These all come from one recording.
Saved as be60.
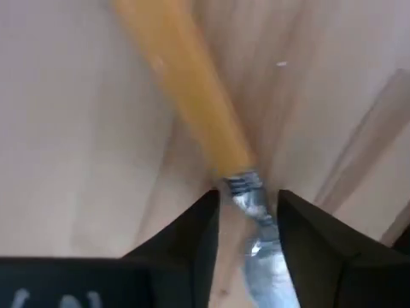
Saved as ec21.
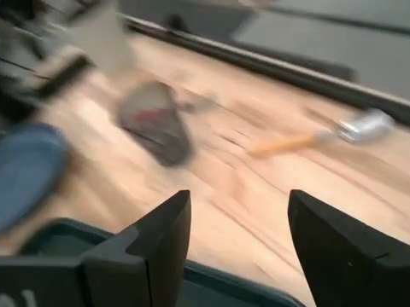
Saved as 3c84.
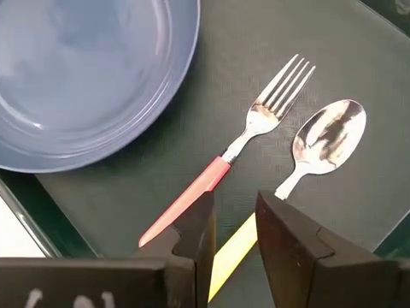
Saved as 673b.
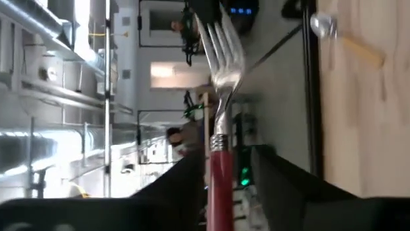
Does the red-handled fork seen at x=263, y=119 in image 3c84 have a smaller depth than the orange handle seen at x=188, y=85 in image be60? no
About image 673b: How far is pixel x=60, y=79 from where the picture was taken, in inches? around 155.5 in
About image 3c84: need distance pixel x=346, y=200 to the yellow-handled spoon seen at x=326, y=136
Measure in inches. around 2.1 in
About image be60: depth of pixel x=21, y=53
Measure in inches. around 3.4 in
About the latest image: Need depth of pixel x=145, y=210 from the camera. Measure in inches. around 1.4 in
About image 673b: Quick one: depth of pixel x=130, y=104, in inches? around 188.6 in
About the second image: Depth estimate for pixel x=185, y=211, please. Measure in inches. around 3.6 in
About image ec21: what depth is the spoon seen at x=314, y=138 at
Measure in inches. around 15.8 in
